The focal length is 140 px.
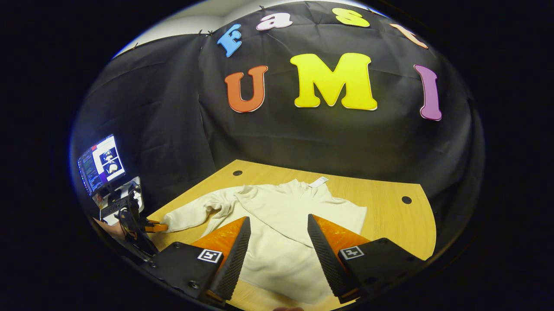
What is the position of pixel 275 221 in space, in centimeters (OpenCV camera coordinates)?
(-0.4, 21.3, 38.1)

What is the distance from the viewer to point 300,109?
1.939 ft

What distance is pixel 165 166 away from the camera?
2.781 feet

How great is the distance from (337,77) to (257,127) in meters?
0.50

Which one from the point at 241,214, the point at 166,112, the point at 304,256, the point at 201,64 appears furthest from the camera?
the point at 166,112

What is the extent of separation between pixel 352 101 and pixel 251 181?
2.052ft

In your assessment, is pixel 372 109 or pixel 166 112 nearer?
pixel 372 109

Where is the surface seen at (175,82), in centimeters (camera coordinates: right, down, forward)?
(-68.4, -58.3, 59.4)

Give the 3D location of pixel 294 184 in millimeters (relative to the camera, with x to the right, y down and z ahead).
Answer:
(74, 125, 603)

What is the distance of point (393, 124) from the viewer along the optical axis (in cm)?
41.4

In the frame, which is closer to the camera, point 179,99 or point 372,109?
point 372,109

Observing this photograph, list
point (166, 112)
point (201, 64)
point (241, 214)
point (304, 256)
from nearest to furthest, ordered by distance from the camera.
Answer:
point (304, 256) < point (241, 214) < point (201, 64) < point (166, 112)

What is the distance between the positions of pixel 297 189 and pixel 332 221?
0.22 metres

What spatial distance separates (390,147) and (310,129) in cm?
39.0

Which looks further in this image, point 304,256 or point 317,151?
point 317,151

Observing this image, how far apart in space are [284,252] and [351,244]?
28.4cm

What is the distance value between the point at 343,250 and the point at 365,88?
61.6 cm

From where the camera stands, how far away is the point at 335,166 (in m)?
0.64

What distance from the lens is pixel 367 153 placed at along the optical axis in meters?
0.53

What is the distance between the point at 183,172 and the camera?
893 millimetres

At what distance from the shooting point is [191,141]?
2.871ft

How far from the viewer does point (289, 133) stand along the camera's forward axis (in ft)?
2.19

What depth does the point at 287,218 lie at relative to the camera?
39.4 cm
